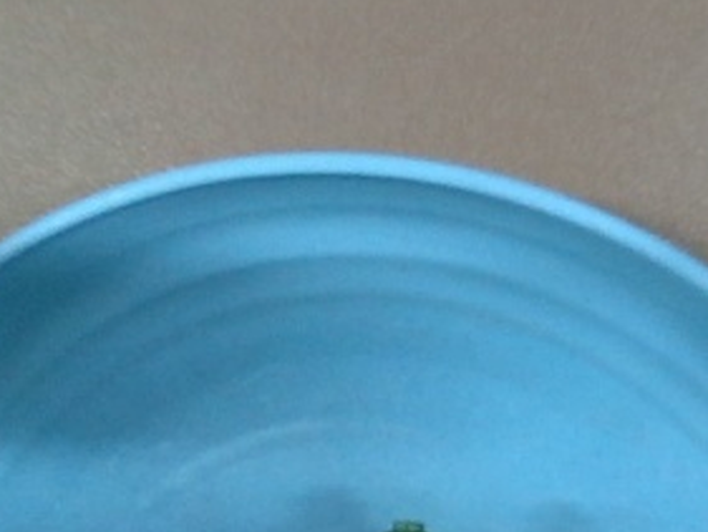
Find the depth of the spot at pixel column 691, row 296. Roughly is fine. 13cm
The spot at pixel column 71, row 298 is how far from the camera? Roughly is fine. 16cm
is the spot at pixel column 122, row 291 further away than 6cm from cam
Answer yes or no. yes
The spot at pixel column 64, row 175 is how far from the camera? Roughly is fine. 18cm
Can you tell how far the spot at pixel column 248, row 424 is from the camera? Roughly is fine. 16cm
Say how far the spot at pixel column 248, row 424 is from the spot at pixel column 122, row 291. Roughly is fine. 3cm
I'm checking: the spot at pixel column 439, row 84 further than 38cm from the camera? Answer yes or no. no
